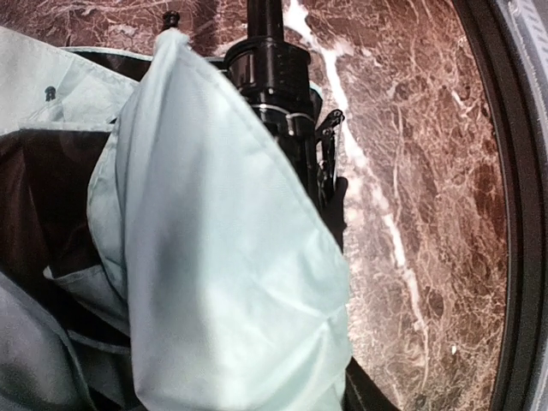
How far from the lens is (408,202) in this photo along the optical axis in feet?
0.395

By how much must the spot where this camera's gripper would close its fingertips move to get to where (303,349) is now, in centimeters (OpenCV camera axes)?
(0.4, -2.7, -4.2)

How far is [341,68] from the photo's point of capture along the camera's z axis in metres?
0.121

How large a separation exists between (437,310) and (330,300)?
0.319ft

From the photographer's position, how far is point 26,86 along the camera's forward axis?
0.069m

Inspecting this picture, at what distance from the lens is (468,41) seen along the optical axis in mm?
132

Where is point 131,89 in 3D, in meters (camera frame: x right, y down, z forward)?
(-0.046, -0.039, 0.086)

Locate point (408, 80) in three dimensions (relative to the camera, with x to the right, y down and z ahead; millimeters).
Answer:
(70, -63, 124)

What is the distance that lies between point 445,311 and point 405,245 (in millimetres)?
43

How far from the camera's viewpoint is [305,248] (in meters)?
0.053

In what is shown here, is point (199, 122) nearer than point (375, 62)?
Yes

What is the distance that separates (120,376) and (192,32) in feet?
0.459

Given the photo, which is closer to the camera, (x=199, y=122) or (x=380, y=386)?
(x=199, y=122)

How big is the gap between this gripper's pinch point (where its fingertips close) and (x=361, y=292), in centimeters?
4.8

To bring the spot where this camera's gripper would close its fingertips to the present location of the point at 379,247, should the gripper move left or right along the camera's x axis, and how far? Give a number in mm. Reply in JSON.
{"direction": "right", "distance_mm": 45}

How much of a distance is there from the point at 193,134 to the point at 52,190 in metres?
0.053

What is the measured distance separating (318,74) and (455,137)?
3.04 inches

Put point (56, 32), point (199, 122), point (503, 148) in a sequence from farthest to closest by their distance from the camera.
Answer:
point (503, 148) > point (56, 32) > point (199, 122)

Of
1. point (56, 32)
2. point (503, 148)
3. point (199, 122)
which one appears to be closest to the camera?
point (199, 122)

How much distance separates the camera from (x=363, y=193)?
11.9cm

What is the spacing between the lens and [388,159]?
121 mm

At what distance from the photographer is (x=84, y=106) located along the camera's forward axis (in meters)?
0.078

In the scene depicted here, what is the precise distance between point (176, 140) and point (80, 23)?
136 mm

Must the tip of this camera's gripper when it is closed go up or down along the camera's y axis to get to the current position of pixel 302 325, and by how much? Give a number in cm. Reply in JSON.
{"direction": "up", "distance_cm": 3.2}

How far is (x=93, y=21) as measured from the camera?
11.1cm

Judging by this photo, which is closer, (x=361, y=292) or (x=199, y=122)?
(x=199, y=122)

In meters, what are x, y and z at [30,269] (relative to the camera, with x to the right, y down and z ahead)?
(-0.065, 0.017, 0.061)
